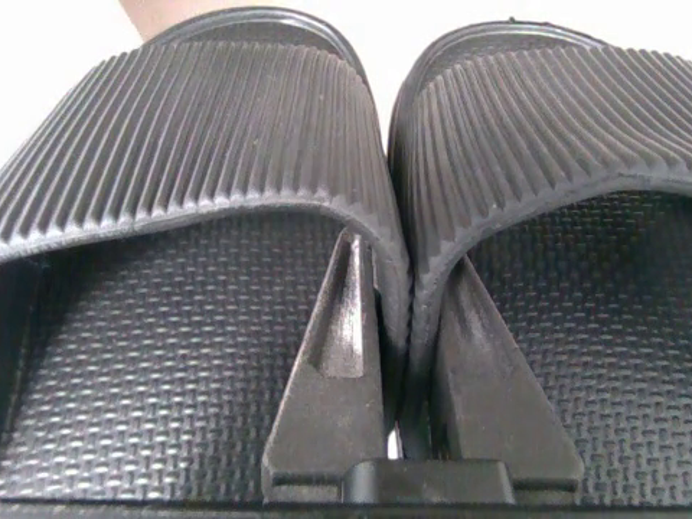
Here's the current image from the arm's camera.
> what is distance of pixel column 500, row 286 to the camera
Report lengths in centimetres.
13.8 centimetres
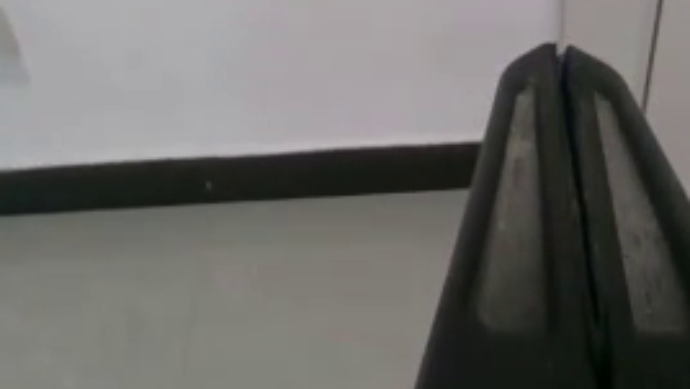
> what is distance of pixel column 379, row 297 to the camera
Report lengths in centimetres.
81.6 centimetres
